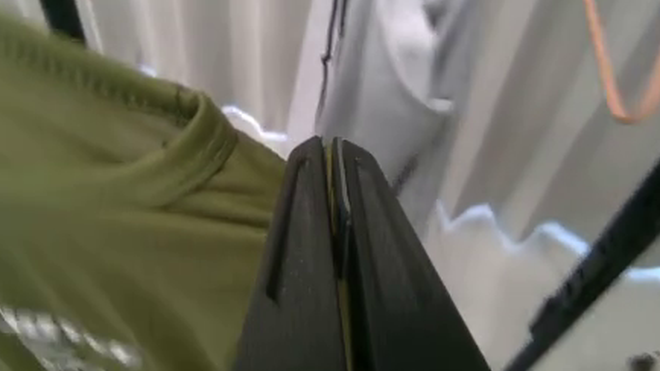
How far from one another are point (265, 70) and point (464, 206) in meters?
0.65

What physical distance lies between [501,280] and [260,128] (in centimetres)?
78.4

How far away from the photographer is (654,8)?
0.87m

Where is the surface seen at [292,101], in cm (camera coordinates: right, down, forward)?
(-11.0, -23.9, 138.1)

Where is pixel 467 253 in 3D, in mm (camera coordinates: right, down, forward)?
(335, 167, 1255)

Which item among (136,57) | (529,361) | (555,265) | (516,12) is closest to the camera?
(529,361)

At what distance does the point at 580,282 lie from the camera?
543 mm

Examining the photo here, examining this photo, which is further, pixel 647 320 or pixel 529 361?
pixel 647 320

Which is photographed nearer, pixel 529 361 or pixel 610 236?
pixel 610 236

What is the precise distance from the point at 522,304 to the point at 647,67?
558mm

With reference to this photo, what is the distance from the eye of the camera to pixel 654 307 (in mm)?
1202

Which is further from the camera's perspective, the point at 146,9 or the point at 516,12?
the point at 146,9

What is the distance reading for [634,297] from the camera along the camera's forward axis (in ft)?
3.97

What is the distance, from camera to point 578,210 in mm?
1206

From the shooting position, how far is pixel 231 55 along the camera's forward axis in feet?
4.56

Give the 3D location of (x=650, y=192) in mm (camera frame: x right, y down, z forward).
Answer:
(271, 5, 440)

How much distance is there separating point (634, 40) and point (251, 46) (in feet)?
2.86

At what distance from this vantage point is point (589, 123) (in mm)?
1046

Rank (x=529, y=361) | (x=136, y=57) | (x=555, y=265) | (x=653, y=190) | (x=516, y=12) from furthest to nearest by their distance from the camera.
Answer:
(x=136, y=57) → (x=555, y=265) → (x=516, y=12) → (x=529, y=361) → (x=653, y=190)

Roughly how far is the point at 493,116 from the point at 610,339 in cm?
55.3

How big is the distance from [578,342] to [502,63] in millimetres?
627

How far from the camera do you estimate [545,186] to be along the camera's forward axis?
1.19 meters

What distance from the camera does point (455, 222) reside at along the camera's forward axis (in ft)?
4.32
